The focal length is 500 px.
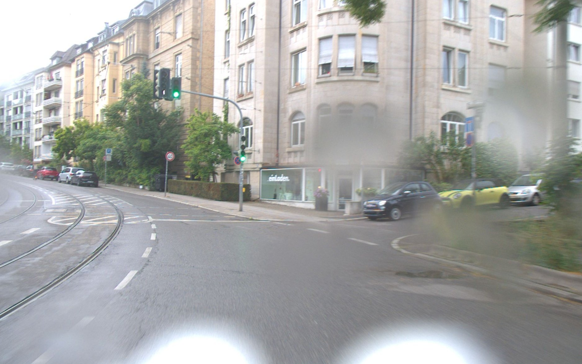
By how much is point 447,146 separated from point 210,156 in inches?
628

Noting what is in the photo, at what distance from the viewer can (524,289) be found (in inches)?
295

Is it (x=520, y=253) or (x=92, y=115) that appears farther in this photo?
(x=92, y=115)

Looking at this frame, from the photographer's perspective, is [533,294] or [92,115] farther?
[92,115]

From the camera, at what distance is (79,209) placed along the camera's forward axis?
24127 millimetres

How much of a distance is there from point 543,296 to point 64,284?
7.04 metres

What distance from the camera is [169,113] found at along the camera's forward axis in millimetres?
45901

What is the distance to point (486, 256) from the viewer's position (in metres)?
9.53

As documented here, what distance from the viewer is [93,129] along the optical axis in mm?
57959

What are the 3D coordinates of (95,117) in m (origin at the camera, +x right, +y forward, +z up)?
(-26.66, 68.89, 8.34)

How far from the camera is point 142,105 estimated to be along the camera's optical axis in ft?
146

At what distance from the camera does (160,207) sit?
89.3ft

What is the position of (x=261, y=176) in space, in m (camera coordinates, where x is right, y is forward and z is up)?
(-1.86, 32.35, 0.35)

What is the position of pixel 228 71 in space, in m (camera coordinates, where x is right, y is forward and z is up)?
(-5.02, 40.21, 8.42)

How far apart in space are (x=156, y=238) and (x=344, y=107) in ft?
54.4

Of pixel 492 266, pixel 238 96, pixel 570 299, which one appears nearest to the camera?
pixel 570 299

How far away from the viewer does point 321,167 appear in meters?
27.6

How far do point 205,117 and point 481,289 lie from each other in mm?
32562

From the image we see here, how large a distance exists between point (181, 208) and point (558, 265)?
21244 mm

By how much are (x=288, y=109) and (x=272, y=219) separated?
11.8 metres

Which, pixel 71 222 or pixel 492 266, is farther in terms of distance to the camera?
pixel 71 222

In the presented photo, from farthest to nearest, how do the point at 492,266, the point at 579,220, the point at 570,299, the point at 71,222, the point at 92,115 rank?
1. the point at 92,115
2. the point at 71,222
3. the point at 579,220
4. the point at 492,266
5. the point at 570,299

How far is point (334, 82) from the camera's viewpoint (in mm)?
28063
